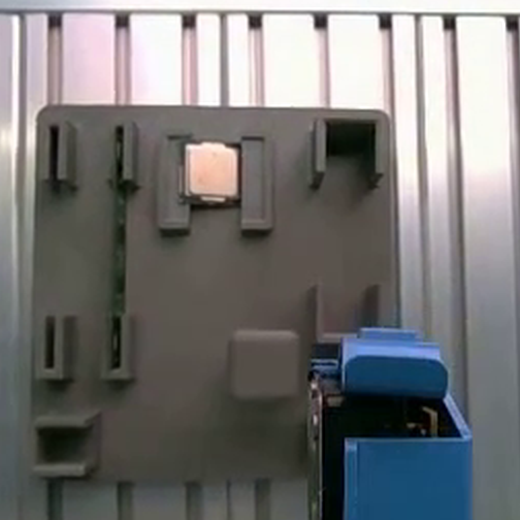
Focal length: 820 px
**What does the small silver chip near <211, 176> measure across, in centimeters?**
Around 3.0 centimeters, I'd say.

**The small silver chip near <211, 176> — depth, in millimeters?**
466 millimeters or so.

